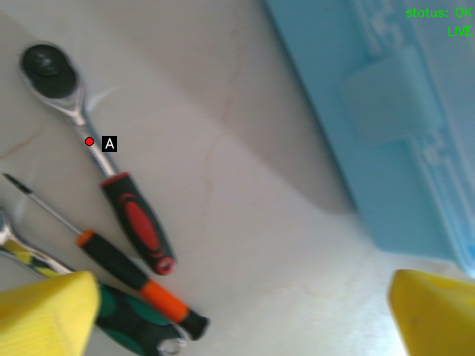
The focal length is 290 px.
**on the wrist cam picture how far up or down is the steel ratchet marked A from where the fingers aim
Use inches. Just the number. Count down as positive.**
-0.7

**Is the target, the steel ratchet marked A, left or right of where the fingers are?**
left

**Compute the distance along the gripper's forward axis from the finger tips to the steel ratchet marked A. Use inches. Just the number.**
3.6

